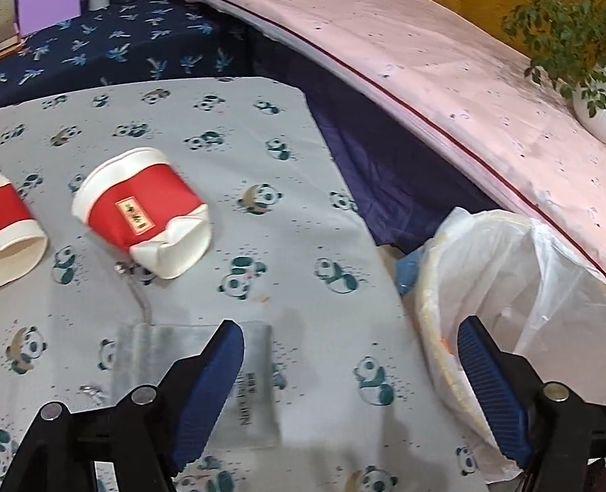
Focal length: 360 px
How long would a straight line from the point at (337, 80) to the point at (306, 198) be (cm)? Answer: Estimated: 23.9 cm.
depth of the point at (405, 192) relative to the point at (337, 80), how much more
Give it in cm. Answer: Roughly 18.9 cm farther from the camera.
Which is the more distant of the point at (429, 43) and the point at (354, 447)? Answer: Looks like the point at (429, 43).
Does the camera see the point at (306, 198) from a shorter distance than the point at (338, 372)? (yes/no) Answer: no
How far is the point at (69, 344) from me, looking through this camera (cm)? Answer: Estimated at 18.9 cm.
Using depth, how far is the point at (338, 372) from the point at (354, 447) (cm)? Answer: It comes to 4.9 cm.
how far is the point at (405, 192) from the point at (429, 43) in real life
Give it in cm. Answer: About 30.1 cm.
